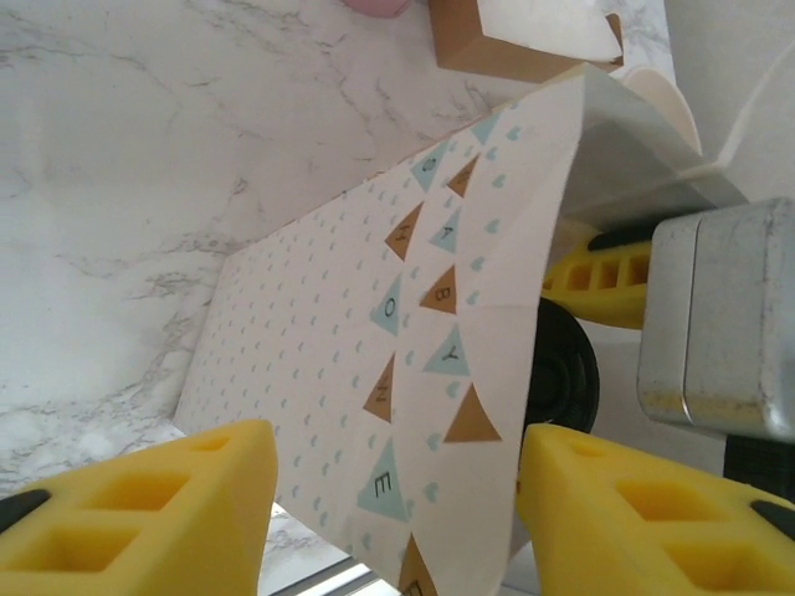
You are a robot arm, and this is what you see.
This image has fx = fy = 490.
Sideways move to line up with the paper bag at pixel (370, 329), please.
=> 0.4 inches left
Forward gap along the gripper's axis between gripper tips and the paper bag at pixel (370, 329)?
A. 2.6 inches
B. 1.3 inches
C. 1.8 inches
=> C
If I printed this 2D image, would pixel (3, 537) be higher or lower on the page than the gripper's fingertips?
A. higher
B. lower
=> B
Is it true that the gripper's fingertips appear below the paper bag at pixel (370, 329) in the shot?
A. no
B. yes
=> B
